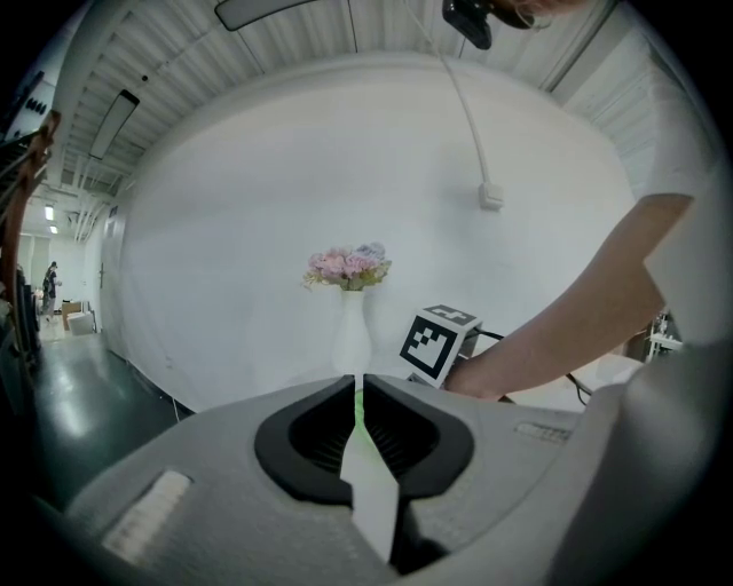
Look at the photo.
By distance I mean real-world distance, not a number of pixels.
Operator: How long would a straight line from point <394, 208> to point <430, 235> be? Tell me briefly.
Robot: About 161mm.
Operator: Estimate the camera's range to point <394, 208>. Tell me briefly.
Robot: Roughly 593mm.
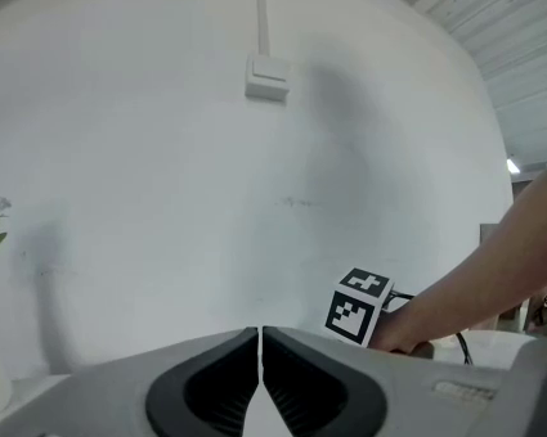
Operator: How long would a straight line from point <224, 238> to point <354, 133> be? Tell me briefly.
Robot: About 395mm.
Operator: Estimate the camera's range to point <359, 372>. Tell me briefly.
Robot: Roughly 57mm.
